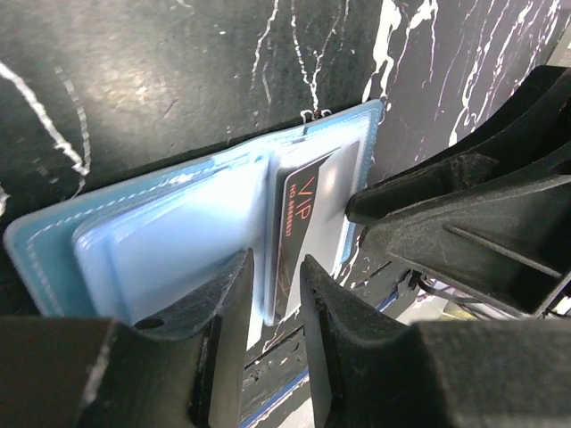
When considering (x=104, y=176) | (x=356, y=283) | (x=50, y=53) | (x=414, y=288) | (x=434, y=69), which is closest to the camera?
(x=50, y=53)

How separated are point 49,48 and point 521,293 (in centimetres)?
18.8

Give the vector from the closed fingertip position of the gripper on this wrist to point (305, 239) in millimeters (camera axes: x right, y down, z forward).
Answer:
(14, -8, 15)

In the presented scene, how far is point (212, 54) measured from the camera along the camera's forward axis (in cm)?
10.0

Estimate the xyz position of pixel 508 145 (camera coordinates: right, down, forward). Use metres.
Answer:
(0.110, -0.034, 0.167)

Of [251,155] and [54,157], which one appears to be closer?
[54,157]

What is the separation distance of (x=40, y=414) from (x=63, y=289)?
77 millimetres

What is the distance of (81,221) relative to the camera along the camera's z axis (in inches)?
3.57

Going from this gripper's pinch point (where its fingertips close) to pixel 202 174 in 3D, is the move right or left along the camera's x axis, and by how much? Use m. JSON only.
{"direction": "left", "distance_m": 0.023}

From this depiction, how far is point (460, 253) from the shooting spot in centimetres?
15.2

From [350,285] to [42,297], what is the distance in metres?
0.21

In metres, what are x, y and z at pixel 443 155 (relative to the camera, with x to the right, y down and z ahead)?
(0.083, -0.031, 0.176)

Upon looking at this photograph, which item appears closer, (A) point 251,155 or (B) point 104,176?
(B) point 104,176

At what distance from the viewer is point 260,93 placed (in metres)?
0.12

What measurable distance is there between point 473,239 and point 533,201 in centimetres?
2.7

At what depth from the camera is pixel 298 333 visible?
0.25 m

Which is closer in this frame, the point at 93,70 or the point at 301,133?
the point at 93,70

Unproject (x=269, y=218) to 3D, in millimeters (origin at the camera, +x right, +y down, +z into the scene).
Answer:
(-4, 1, 143)

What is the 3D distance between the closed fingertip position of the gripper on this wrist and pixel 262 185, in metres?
0.04

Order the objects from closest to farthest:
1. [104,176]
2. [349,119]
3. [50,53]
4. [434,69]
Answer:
[50,53]
[104,176]
[349,119]
[434,69]

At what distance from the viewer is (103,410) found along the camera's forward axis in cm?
3.2

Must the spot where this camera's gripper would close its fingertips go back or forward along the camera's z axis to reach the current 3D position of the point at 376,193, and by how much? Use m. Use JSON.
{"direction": "forward", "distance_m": 0.027}

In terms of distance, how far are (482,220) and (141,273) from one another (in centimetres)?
13.3

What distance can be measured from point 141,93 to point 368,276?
0.25 meters

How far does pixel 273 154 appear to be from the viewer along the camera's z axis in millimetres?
129

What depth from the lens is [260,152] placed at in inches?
4.94

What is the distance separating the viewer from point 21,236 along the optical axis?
82mm
